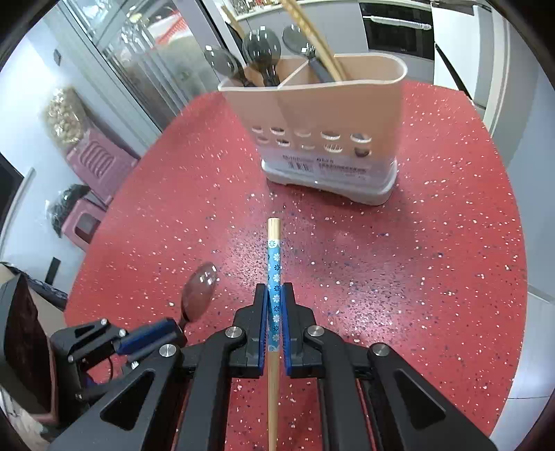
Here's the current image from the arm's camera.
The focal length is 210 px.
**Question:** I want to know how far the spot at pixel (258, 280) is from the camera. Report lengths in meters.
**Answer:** About 0.207m.

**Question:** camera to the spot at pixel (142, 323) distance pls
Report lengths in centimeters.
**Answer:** It's about 22.9cm away.

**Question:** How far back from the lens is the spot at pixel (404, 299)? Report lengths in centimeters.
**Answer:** Depth: 15.3cm.

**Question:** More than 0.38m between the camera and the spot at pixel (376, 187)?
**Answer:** No

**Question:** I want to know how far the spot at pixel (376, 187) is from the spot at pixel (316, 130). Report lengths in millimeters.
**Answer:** 82mm

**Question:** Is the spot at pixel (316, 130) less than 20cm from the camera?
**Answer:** Yes

